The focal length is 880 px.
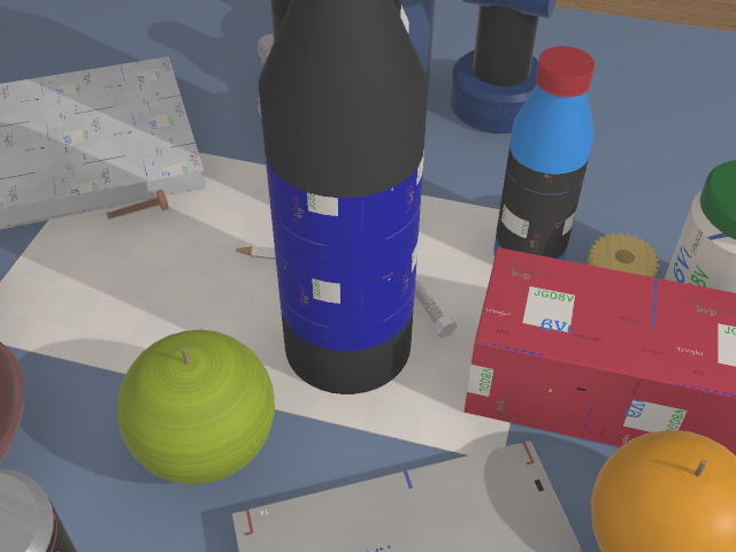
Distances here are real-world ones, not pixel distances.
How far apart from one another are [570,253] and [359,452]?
0.208m

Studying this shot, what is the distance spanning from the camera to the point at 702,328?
454 millimetres

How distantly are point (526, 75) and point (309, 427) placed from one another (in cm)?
32.7

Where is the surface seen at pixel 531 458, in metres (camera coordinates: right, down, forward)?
(0.086, 0.096, 0.458)

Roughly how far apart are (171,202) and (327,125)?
275 mm

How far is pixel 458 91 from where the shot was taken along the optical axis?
2.179ft

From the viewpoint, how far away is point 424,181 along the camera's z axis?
633 millimetres

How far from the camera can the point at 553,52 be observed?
479 mm

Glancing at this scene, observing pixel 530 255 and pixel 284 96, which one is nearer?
pixel 284 96

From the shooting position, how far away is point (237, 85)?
712 mm

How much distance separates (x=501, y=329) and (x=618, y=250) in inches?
5.61

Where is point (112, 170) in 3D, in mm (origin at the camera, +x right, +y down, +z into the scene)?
(-177, -73, 610)

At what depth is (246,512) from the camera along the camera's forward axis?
0.437 m

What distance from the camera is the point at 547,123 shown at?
48.4 cm

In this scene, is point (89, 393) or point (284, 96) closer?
point (284, 96)

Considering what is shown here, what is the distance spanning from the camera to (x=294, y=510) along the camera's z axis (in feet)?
1.435
